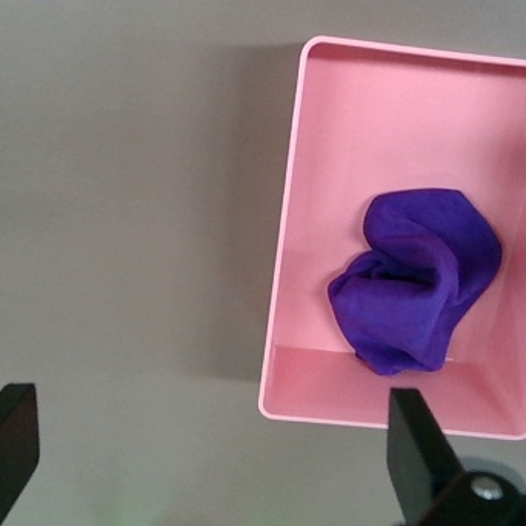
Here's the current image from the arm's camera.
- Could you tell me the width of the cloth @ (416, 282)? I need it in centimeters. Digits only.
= 11.9
